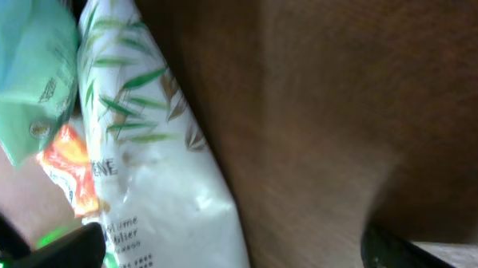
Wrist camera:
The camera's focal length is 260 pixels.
Operator: Compared with the jaws, is the green pack located at (27, 27) on the left or the right?
Robot: Left
